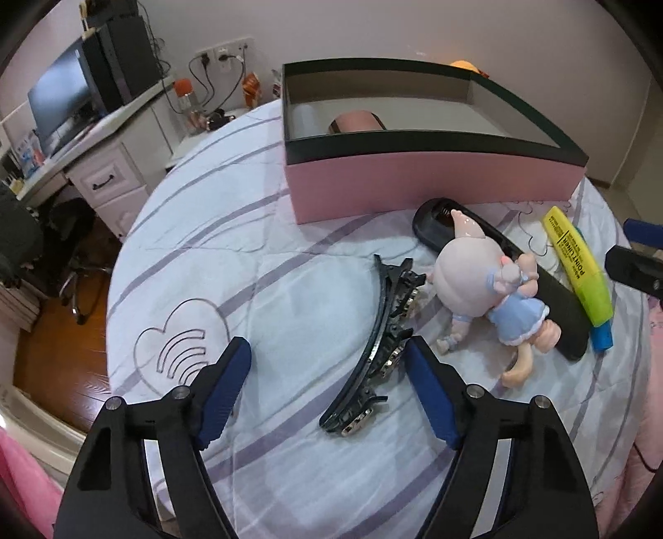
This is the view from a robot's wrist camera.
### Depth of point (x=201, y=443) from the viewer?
about 0.057 meters

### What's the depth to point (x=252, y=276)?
about 0.138 meters

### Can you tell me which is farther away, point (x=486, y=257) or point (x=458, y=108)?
point (x=458, y=108)

